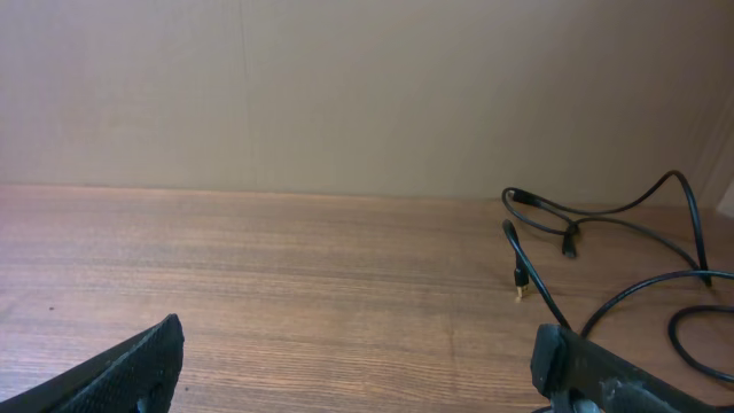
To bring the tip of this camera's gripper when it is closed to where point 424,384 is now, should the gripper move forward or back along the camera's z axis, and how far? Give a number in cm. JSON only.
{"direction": "forward", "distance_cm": 20.8}

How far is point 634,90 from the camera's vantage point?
548mm

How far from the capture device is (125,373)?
72 millimetres

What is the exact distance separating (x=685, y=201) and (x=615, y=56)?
0.286 meters

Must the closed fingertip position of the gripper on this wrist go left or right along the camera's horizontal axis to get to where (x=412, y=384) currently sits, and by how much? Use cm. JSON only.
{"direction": "right", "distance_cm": 4.0}

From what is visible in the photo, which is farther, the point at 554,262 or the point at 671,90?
the point at 671,90

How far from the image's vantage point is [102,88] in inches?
23.36

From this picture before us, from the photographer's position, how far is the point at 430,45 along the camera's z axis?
54.0 cm

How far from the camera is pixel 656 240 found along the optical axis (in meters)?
0.522

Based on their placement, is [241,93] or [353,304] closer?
[353,304]

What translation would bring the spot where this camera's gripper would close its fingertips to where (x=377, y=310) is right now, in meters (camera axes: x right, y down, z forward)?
(0.015, 0.073, 0.289)

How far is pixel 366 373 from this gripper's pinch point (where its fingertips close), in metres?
0.242

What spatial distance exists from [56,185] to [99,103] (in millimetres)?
191

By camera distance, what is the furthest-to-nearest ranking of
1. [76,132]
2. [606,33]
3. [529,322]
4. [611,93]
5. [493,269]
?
1. [76,132]
2. [611,93]
3. [606,33]
4. [493,269]
5. [529,322]

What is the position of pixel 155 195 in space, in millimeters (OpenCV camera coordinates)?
(-355, -17, 632)

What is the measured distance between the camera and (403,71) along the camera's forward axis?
55.7 centimetres

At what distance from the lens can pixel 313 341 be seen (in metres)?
0.343

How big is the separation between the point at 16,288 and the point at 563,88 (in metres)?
0.745

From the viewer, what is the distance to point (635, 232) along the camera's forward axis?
1.778 feet

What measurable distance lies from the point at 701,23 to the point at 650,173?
0.721 ft

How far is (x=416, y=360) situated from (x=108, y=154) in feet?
2.052

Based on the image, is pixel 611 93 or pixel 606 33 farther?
pixel 611 93

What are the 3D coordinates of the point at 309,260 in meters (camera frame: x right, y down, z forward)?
(-0.067, 0.069, 0.463)

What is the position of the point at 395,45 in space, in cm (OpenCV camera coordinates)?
(4.6, -23.4, 54.2)

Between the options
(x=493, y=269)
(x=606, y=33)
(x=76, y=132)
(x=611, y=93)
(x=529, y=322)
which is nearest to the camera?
(x=529, y=322)

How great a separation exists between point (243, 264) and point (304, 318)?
0.126 metres

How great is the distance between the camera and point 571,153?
59.5 cm
